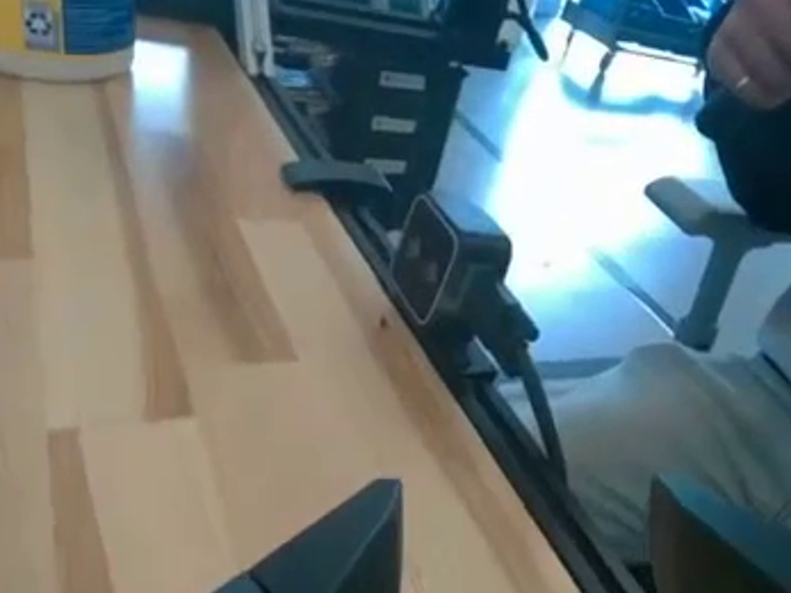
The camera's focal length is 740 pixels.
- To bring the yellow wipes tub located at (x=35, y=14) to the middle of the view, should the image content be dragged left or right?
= right
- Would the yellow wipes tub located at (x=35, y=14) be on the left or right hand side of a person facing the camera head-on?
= right
